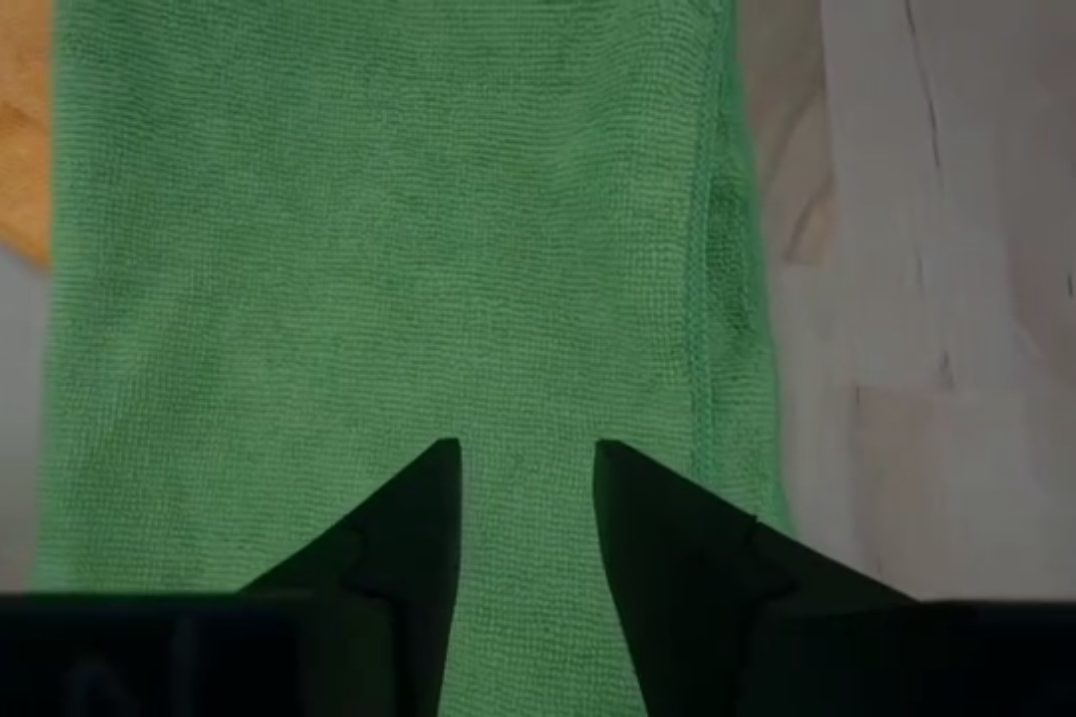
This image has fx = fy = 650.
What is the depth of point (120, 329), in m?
0.18
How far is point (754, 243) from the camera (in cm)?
18.1
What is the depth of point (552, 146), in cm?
18.7
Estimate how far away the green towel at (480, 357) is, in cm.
18.0
